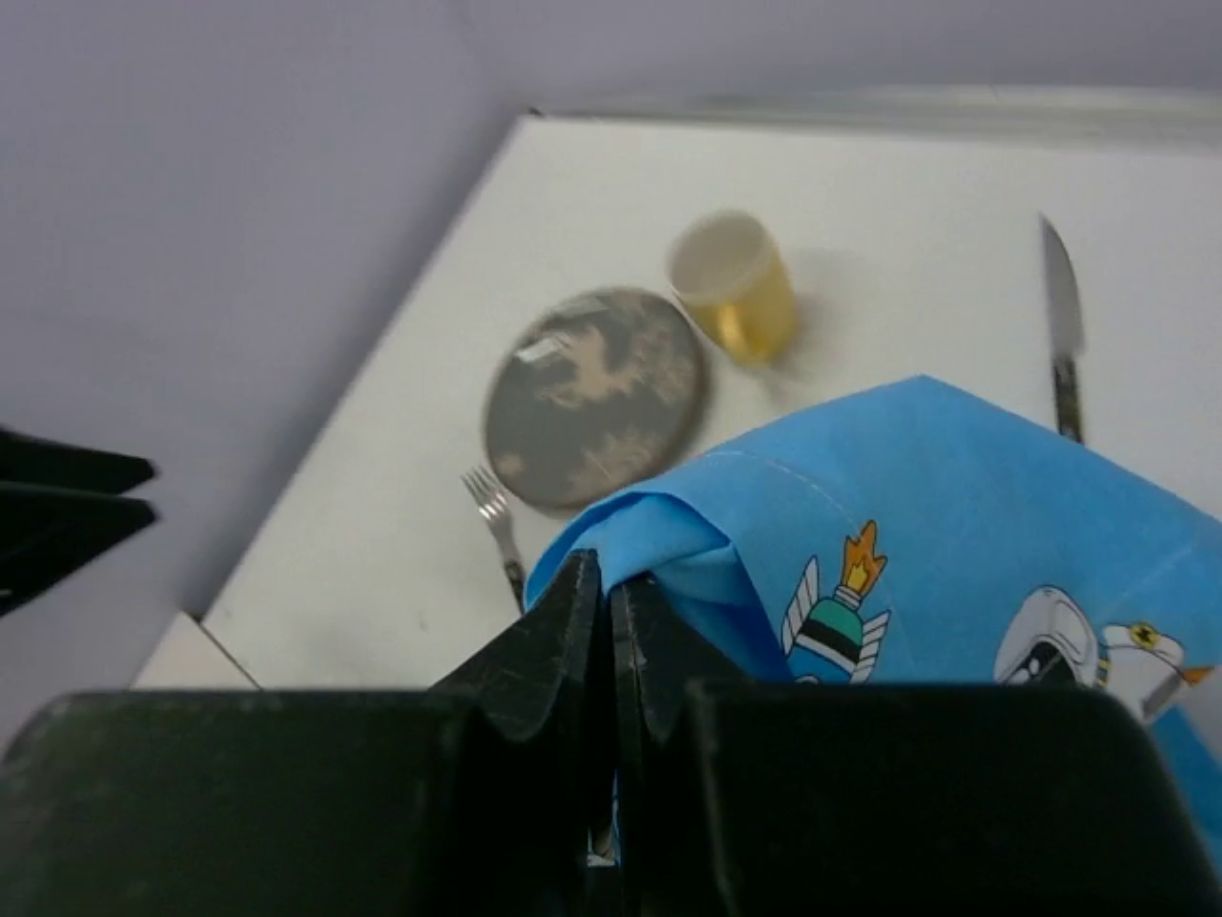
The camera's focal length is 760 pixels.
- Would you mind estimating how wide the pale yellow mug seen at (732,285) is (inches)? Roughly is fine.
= 3
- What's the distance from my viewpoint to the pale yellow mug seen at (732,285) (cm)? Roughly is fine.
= 54
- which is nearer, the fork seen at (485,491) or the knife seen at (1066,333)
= knife
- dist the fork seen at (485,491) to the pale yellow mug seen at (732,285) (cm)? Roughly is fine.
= 29
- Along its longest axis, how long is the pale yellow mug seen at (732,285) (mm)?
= 116
